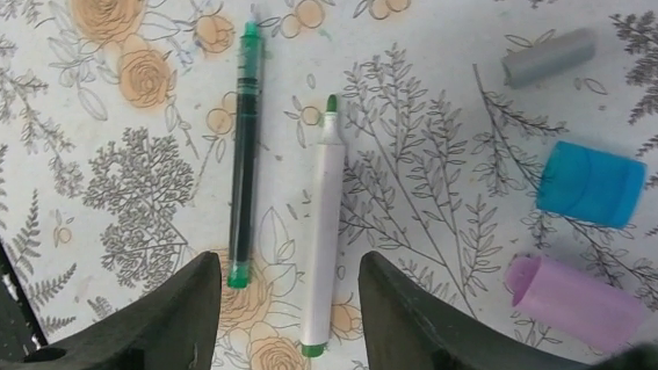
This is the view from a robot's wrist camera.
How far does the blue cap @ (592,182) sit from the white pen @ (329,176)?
Roughly 99 mm.
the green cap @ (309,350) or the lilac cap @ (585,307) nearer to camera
The lilac cap.
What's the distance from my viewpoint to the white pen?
Roughly 214 mm.
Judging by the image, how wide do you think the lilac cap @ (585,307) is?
Roughly 22 mm.
